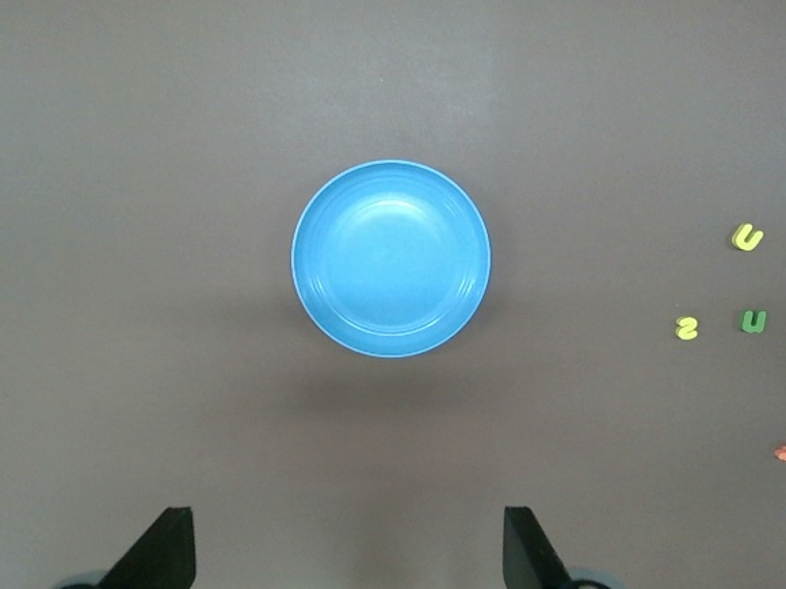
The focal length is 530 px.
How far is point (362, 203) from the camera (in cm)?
52.3
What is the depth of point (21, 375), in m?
0.575
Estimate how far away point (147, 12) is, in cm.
48.7
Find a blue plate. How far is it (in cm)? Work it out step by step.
Pixel: (389, 245)
Endpoints: (292, 258), (489, 258)
Size in the image = 489 − 292 = 197 px
Actual size ≈ 19.6 cm
Depth = focal length × actual size / size in the image = 530 × 19.6 / 197 = 52.7 cm
